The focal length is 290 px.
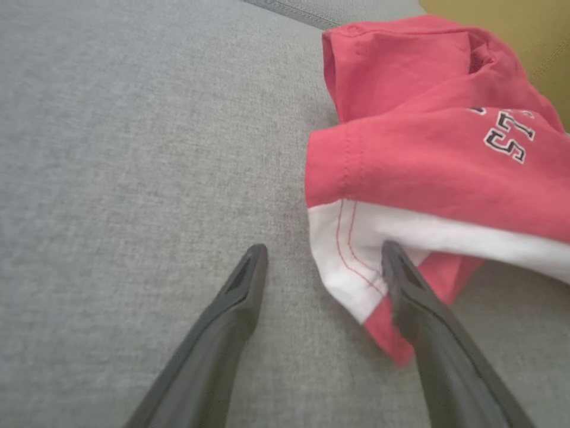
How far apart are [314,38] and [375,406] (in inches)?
10.45

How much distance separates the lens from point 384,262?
95 mm

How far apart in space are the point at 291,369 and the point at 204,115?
0.377 feet

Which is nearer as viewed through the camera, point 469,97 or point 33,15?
point 469,97

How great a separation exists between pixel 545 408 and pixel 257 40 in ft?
0.858

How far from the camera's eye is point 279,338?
0.092 meters

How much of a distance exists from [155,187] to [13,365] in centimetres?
6.3

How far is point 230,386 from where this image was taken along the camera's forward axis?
7.1cm

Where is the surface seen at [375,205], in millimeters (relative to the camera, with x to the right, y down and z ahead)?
(31, -3, 97)

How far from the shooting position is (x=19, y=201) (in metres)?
0.097

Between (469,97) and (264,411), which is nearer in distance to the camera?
(264,411)

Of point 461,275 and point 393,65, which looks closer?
point 461,275

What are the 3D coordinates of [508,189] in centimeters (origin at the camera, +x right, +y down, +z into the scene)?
(7.7, -0.9, 9.1)

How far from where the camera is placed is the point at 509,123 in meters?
0.115

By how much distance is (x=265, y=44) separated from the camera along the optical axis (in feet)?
0.684

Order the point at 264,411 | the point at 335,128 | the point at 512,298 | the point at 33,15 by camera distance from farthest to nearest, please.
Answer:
the point at 33,15
the point at 512,298
the point at 335,128
the point at 264,411

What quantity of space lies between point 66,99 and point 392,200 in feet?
0.439

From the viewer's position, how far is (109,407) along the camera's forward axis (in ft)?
0.242

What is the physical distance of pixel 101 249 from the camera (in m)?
0.094

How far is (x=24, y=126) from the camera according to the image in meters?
0.113

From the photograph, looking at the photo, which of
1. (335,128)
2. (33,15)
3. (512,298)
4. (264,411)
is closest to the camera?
(264,411)

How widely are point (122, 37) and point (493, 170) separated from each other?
192 mm

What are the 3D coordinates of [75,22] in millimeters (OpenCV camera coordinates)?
(-108, -99, 162)
